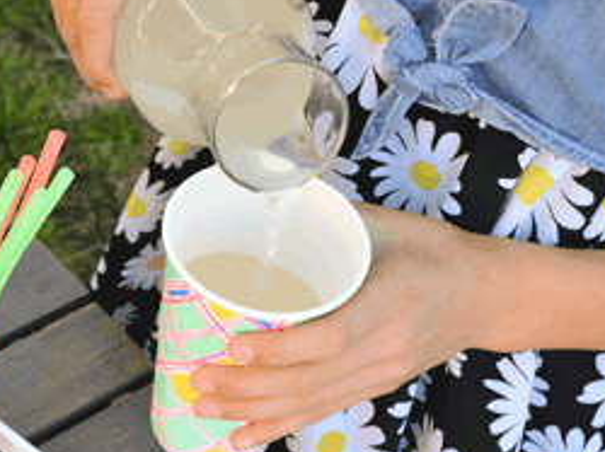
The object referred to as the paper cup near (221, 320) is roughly 12.7 cm long.
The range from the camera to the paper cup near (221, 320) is 74.8 cm.
